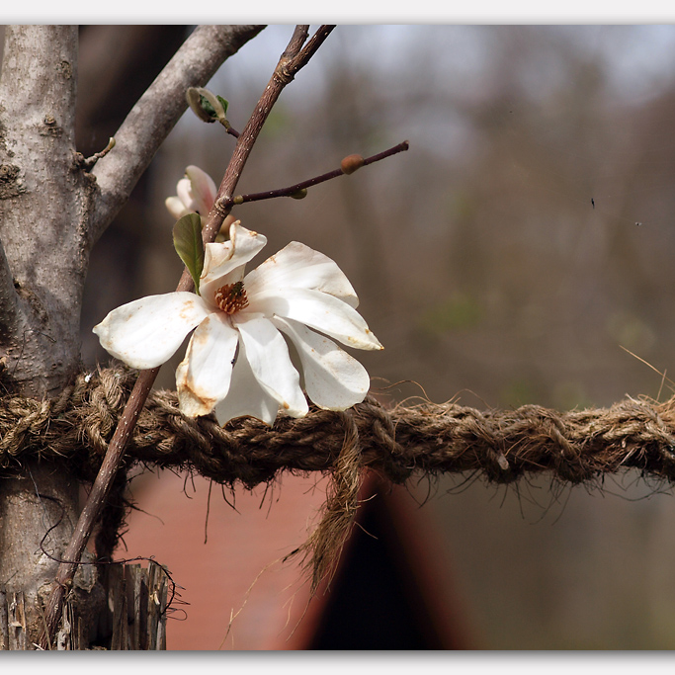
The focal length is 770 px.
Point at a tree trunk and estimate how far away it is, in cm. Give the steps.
Location: (44, 258)
Endpoints: (15, 643), (64, 26)
Span in pixels = √((64 - 15)² + (643 - 26)²) = 619 px
Actual span ≈ 36.1 cm
Distance from the camera = focal length × actual span / span in pixels = 770 × 36.1 / 619 = 44.9 cm
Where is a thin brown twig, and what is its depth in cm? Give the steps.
Location: (185, 283)
Endpoints: (42, 643), (303, 26)
Span in pixels = √((303 - 42)² + (643 - 26)²) = 670 px
Actual span ≈ 33.3 cm
Distance from the camera = focal length × actual span / span in pixels = 770 × 33.3 / 670 = 38.3 cm
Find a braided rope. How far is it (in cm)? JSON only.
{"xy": [422, 442], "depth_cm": 44.7}
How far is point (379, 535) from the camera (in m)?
0.658
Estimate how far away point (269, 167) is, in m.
0.675
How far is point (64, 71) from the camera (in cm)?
46.7
